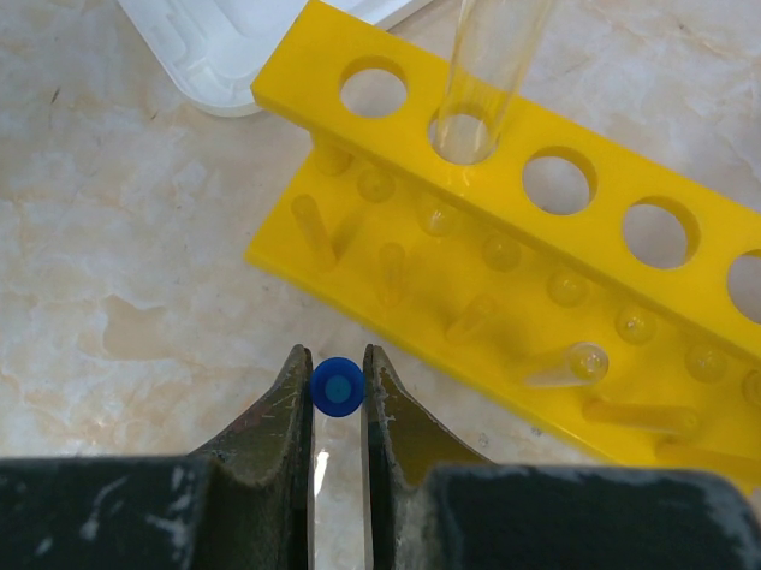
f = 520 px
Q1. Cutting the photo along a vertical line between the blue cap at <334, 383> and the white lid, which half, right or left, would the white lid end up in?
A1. left

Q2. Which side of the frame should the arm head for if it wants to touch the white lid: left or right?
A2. left

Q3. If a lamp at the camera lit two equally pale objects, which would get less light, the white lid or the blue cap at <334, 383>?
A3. the white lid

